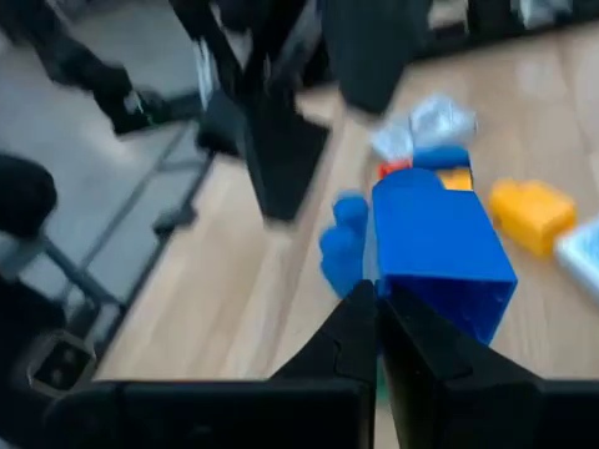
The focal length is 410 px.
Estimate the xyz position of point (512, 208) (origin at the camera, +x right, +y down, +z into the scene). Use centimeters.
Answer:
(14.9, -1.1, 27.0)

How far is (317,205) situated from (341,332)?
0.336 meters

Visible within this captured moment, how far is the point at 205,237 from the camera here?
17.75 inches

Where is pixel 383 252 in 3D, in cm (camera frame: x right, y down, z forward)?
(2.1, 0.7, 10.0)

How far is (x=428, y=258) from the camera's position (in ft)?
0.321

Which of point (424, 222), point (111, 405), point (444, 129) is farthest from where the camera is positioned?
point (444, 129)

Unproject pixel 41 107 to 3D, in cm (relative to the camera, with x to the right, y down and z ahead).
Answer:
(-273.2, -124.4, 453.8)

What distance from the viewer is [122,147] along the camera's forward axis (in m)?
2.997

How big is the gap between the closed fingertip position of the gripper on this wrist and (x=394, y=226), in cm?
2.0

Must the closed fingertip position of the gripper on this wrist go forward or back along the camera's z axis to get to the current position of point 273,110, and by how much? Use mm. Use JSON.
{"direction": "forward", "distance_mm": 77}

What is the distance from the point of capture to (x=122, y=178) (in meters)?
2.639

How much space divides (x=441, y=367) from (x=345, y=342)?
17 mm

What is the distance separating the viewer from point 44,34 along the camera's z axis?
617 mm

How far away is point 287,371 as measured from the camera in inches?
2.40

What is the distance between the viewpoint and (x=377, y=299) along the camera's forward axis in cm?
9.1

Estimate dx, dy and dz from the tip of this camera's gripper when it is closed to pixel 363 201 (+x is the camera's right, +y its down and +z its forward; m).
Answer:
(0.028, -0.036, 0.193)

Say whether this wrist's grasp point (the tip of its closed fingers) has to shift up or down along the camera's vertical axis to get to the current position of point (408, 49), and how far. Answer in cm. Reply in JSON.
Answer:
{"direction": "up", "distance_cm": 6.8}

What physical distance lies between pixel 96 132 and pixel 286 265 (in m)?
3.532

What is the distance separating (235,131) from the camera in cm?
17.9

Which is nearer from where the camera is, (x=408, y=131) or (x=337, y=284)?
(x=337, y=284)

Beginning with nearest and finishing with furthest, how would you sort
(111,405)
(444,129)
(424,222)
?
1. (111,405)
2. (424,222)
3. (444,129)

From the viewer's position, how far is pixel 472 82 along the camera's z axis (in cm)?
43.7

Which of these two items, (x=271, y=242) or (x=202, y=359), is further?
(x=271, y=242)

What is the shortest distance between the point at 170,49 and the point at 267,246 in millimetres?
3467

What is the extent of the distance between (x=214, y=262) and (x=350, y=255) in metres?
0.178

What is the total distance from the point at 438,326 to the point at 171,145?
278.9 centimetres
